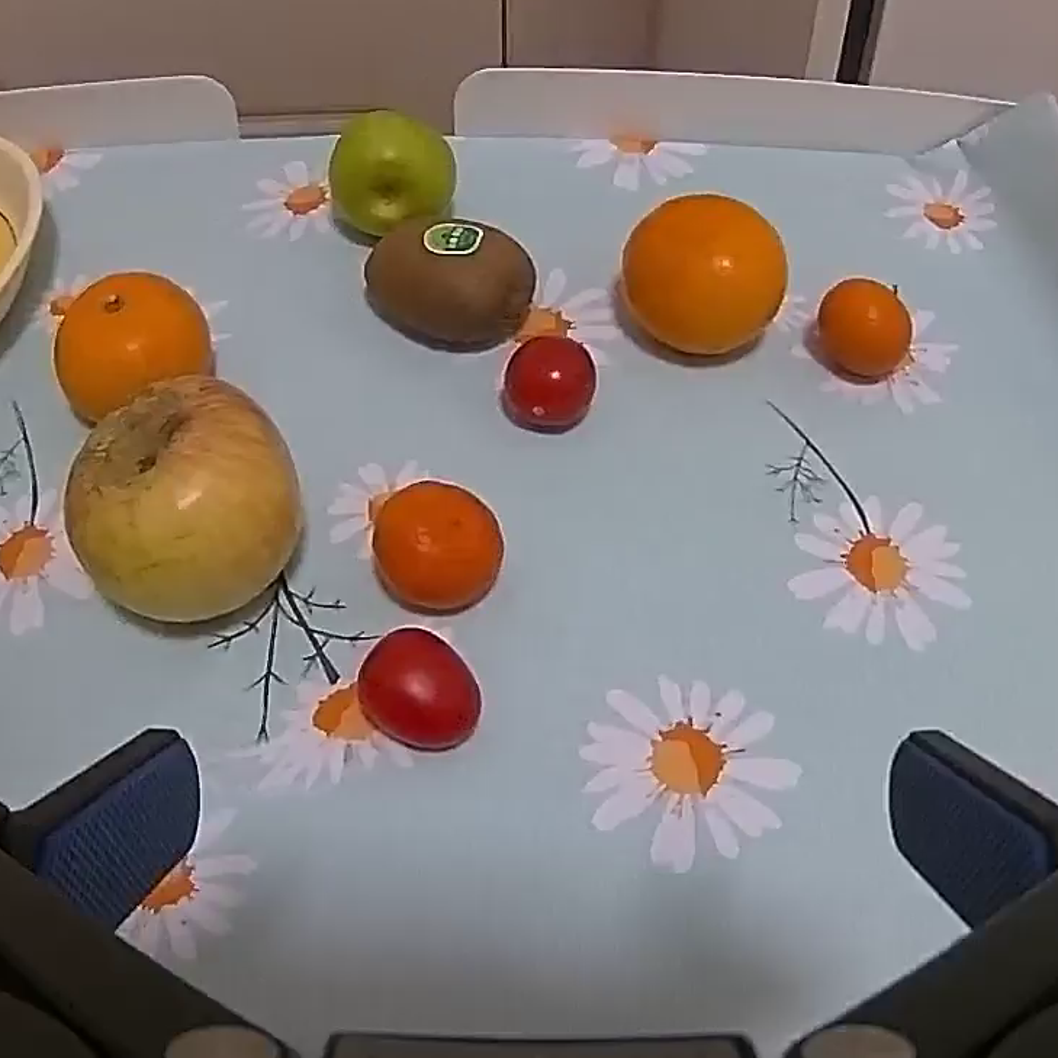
width across the red cherry tomato = 3.6 centimeters
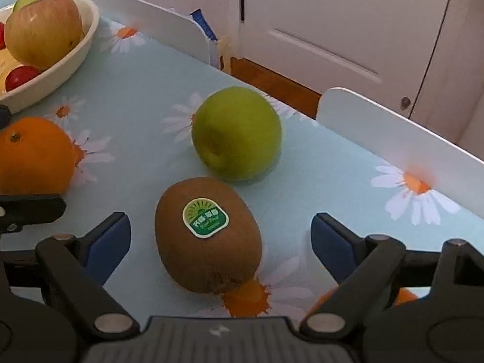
width across the kiwi = 4.8 centimeters
